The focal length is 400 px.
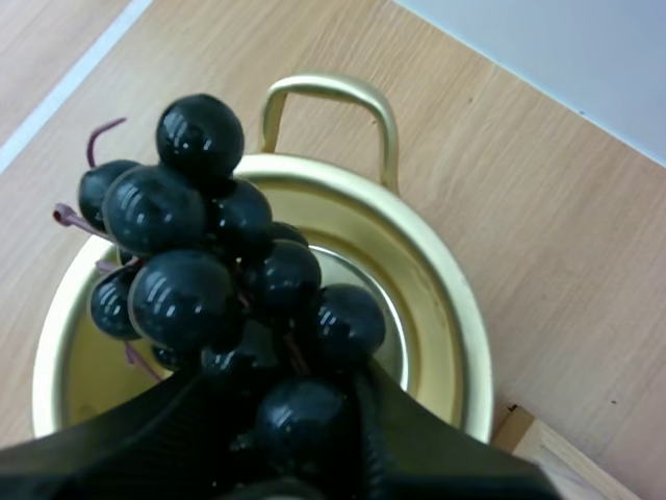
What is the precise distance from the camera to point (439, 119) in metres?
0.23

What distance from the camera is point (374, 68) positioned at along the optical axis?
234 millimetres

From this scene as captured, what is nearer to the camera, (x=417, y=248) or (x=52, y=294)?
(x=417, y=248)

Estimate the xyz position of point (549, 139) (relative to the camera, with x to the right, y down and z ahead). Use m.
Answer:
(0.117, -0.063, 0.218)

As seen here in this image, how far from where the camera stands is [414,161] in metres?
0.22

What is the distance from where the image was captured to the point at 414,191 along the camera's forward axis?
220mm

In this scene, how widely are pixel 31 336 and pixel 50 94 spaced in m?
0.15

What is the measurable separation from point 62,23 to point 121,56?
4.9 cm

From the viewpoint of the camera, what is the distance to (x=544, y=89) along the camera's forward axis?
0.728ft

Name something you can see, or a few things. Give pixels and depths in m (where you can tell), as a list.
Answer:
- grapes (224, 302)
- pot (437, 313): 0.141 m

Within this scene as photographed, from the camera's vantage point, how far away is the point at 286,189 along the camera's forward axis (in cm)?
15.2

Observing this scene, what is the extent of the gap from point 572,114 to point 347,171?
0.502ft

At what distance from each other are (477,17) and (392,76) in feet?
0.19

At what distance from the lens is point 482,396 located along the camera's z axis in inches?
5.11

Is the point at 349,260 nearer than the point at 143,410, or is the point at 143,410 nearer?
the point at 143,410

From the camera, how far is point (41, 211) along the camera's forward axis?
0.24 metres

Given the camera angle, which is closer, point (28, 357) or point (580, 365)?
point (580, 365)

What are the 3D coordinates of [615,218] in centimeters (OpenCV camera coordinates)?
(14.6, -1.9, 20.9)
